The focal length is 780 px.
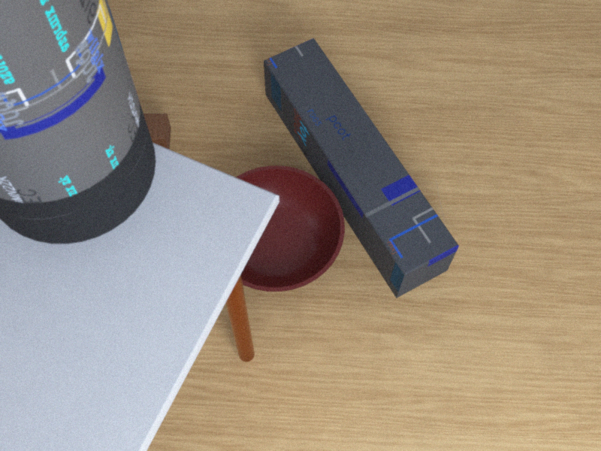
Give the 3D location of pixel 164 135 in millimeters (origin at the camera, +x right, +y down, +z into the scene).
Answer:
(-100, -66, 578)

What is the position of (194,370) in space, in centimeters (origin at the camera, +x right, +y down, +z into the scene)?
(-7.2, 9.7, 52.6)

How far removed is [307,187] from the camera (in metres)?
0.56

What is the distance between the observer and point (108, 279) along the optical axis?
0.33 meters

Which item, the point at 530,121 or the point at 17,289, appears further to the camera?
the point at 530,121

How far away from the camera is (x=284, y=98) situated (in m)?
0.57

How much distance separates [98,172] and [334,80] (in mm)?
302

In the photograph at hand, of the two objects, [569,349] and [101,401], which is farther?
[569,349]

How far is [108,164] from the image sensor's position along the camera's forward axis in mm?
300

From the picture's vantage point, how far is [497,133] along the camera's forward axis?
606mm

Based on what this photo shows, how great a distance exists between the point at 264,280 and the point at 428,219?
0.12 metres

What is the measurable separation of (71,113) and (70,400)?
11.6 cm

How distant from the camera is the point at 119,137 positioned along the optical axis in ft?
0.97

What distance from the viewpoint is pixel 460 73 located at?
24.78 inches

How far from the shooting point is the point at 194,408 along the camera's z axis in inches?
20.29

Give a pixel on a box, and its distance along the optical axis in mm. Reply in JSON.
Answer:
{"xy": [358, 168], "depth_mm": 539}

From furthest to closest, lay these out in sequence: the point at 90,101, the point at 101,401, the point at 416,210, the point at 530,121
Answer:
the point at 530,121 → the point at 416,210 → the point at 101,401 → the point at 90,101

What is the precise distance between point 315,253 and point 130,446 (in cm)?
27.3
